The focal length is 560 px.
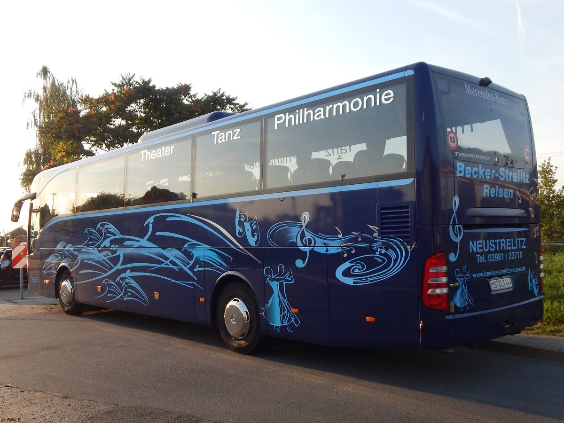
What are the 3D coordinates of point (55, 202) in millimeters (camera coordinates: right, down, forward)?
(-5282, -214, 12969)

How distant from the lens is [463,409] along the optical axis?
203 inches

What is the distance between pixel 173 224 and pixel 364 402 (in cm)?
478

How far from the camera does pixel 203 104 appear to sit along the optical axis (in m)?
24.9

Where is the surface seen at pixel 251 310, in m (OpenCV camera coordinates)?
(-0.42, 1.37, 7.70)

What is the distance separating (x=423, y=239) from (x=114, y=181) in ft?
23.2

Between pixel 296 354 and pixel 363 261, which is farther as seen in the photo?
pixel 296 354

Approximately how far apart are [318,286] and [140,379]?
2.35m

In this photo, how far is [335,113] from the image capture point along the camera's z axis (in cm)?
666

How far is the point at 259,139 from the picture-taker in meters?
7.69

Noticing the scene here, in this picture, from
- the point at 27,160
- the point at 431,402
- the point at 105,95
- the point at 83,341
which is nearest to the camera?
the point at 431,402

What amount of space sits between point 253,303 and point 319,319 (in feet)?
4.55

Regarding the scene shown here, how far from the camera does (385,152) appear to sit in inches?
237

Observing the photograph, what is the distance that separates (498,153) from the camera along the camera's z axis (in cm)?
651

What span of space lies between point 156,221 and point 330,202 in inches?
160

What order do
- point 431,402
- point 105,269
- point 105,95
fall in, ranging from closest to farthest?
1. point 431,402
2. point 105,269
3. point 105,95

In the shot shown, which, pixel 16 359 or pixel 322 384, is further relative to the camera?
pixel 16 359

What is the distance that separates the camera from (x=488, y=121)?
648 centimetres

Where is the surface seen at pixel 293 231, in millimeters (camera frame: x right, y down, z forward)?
(151, 245, 6992)

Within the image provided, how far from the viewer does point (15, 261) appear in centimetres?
1592

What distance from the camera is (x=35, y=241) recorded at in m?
13.8

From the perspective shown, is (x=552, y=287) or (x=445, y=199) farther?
(x=552, y=287)

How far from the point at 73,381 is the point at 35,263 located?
329 inches
